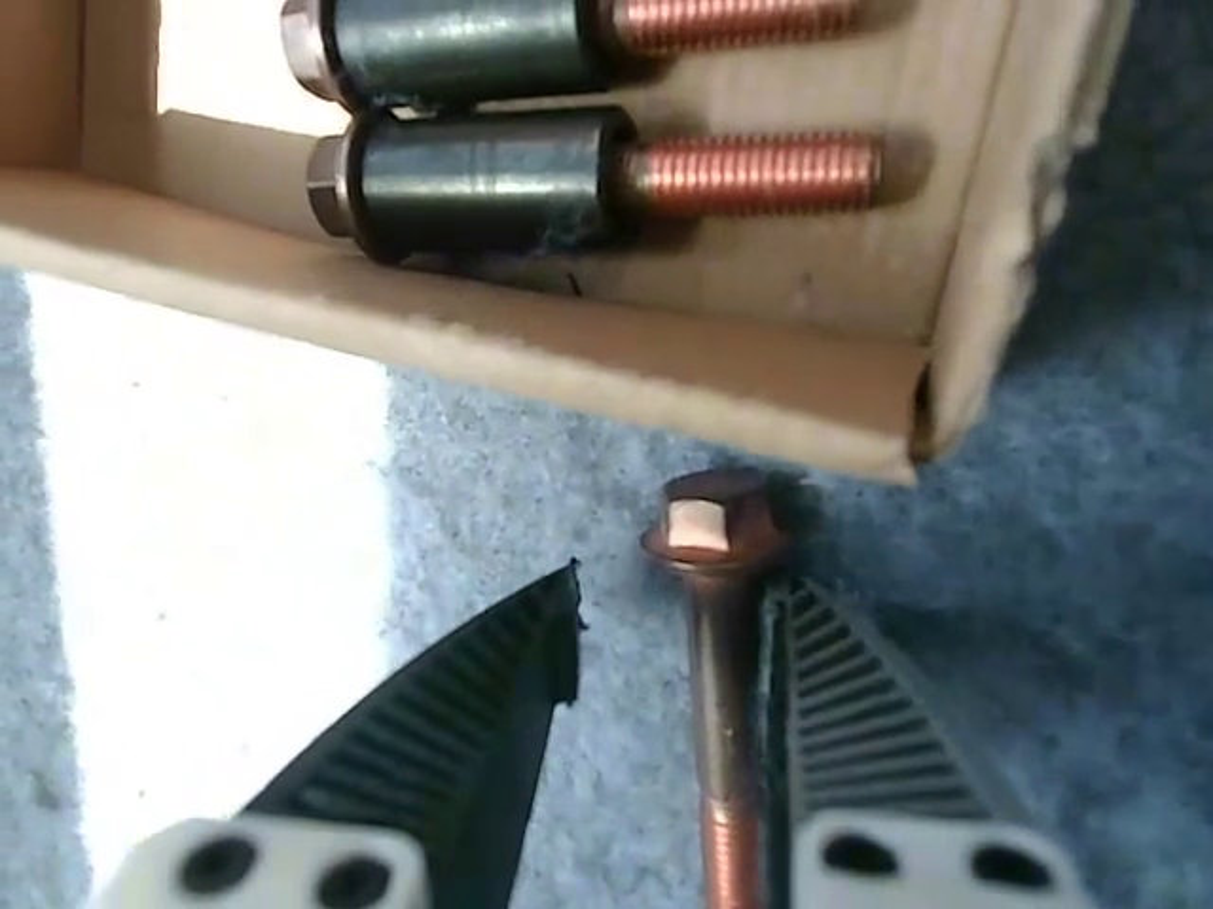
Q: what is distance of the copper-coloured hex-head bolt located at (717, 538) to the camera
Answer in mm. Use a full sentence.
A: The distance between the lens and the copper-coloured hex-head bolt located at (717, 538) is 106 millimeters.
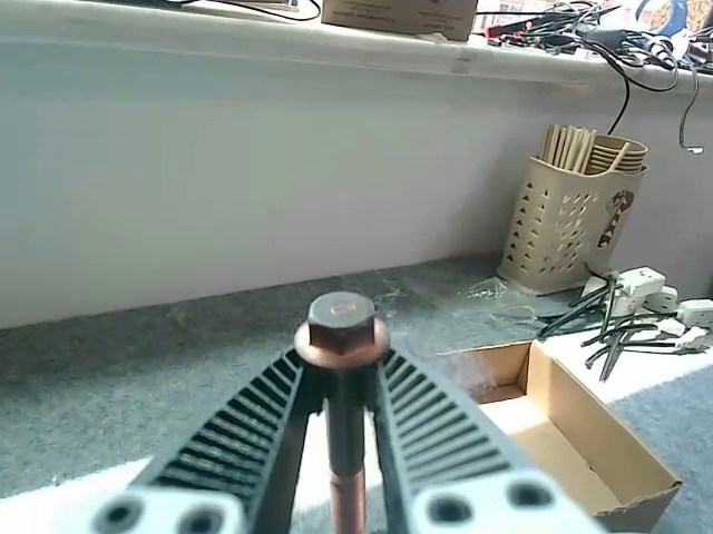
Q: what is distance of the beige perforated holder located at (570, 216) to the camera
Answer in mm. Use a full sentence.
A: The distance between the lens and the beige perforated holder located at (570, 216) is 605 millimeters.
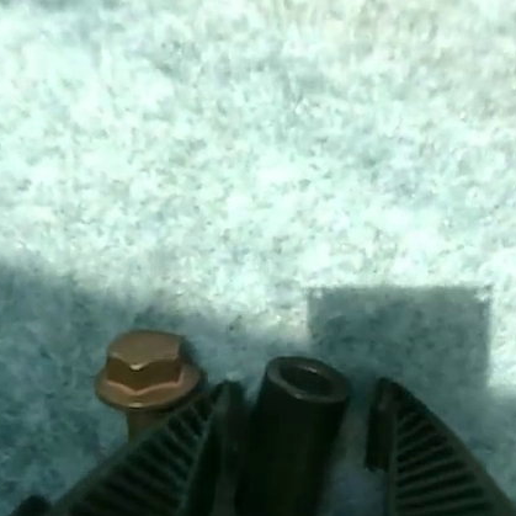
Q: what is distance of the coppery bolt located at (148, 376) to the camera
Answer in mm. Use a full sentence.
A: The distance between the lens and the coppery bolt located at (148, 376) is 108 millimeters.
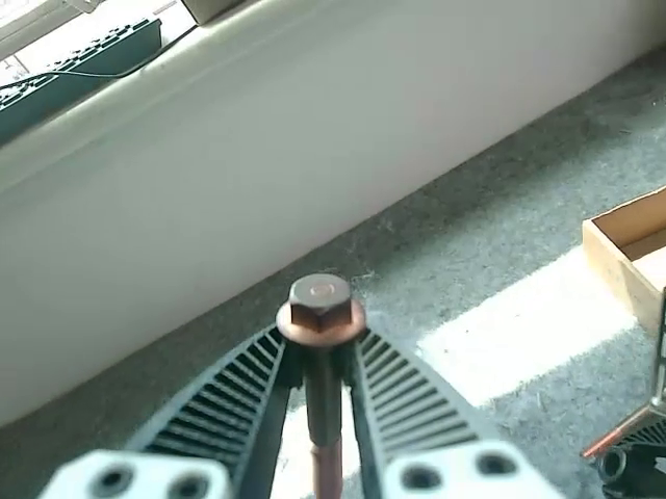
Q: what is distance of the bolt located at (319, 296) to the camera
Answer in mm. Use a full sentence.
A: The distance between the lens and the bolt located at (319, 296) is 118 millimeters.
